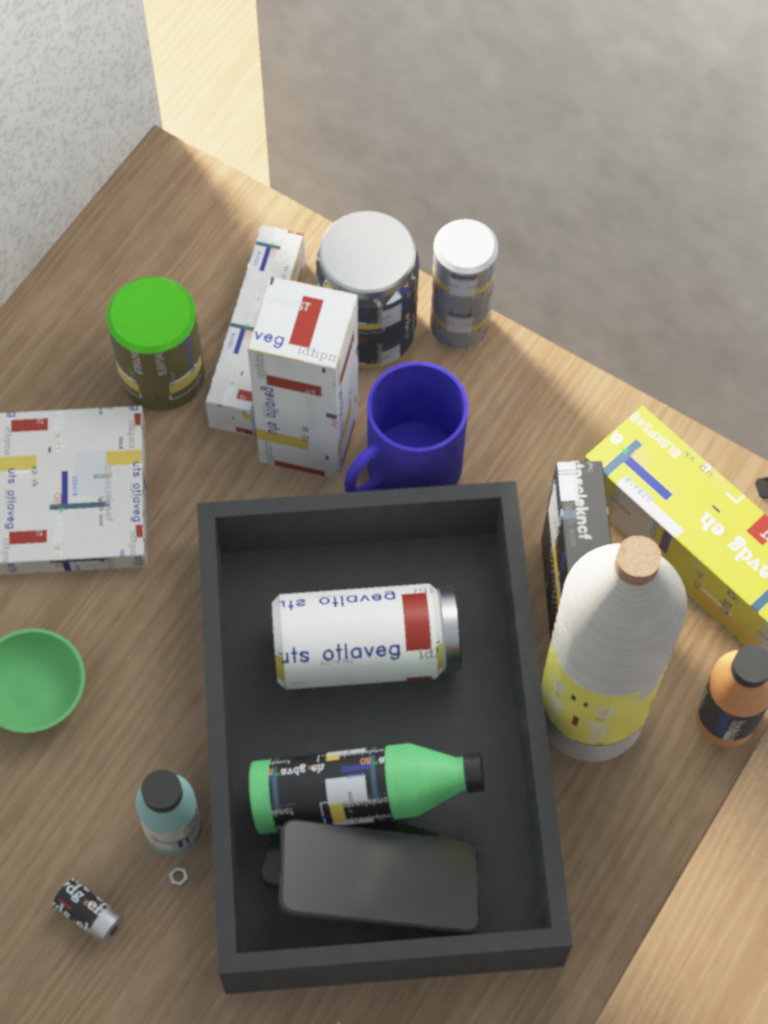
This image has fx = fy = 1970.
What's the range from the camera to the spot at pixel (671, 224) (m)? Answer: 1.85 m.
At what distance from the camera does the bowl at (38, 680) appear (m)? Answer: 1.60 m.
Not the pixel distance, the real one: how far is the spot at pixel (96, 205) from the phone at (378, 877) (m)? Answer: 0.69 m.
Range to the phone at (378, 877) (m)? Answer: 1.49 m.
